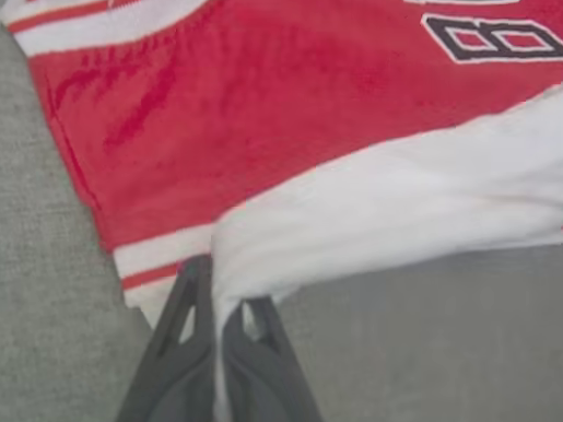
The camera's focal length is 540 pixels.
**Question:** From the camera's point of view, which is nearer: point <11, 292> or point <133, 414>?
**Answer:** point <133, 414>

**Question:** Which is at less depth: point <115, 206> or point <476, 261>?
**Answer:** point <115, 206>

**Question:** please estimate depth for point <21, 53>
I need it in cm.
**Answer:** 16.8cm

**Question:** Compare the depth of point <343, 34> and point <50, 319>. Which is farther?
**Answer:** point <343, 34>

